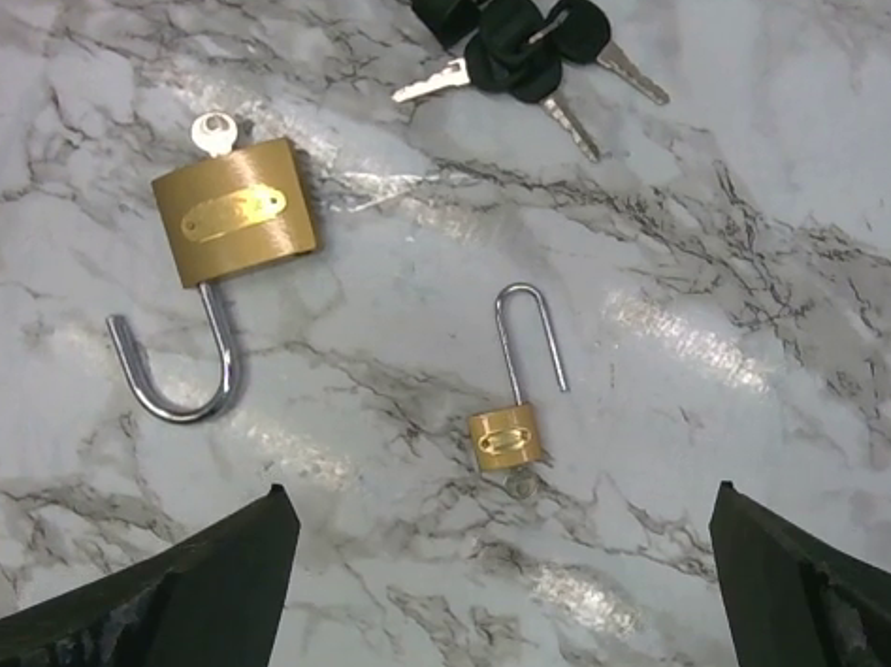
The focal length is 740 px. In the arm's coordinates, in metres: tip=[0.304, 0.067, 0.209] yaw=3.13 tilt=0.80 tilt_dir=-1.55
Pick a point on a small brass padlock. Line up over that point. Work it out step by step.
Small brass padlock: at (507, 438)
Spot straight below the gripper: (531, 427)
Error right in the picture ≈ -0.011 m
Error up in the picture ≈ -0.004 m
Picture right, in the arm's axes = (cos(yaw), sin(yaw)) = (cos(3.13), sin(3.13)) = (-1.000, 0.012)
Picture up, in the arm's axes = (-sin(yaw), cos(yaw)) = (-0.012, -1.000)
Move = error right × picture right + error up × picture up = -0.011 × (-1.000, 0.012) + (-0.004) × (-0.012, -1.000) = (0.011, 0.004) m
New position = tip + move = (0.304, 0.067) + (0.011, 0.004) = (0.315, 0.071) m
Length of the move = √(0.011² + 0.004²) = 0.012 m
Lined up to begin with (within 0.02 m)? 0.012 < 0.02, so yes
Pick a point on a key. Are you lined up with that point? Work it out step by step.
Key: at (539, 89)
Spot straight below the gripper: (531, 427)
Error right in the picture ≈ 0.006 m
Error up in the picture ≈ 0.149 m
Picture right, in the arm's axes = (cos(yaw), sin(yaw)) = (cos(3.13), sin(3.13)) = (-1.000, 0.012)
Picture up, in the arm's axes = (-sin(yaw), cos(yaw)) = (-0.012, -1.000)
Move = error right × picture right + error up × picture up = 0.006 × (-1.000, 0.012) + 0.149 × (-0.012, -1.000) = (-0.008, -0.149) m
New position = tip + move = (0.304, 0.067) + (-0.008, -0.149) = (0.296, -0.082) m
Length of the move = √((-0.008)² + (-0.149)²) = 0.149 m
Lined up (within 0.02 m)? 0.149 ≥ 0.02, so no
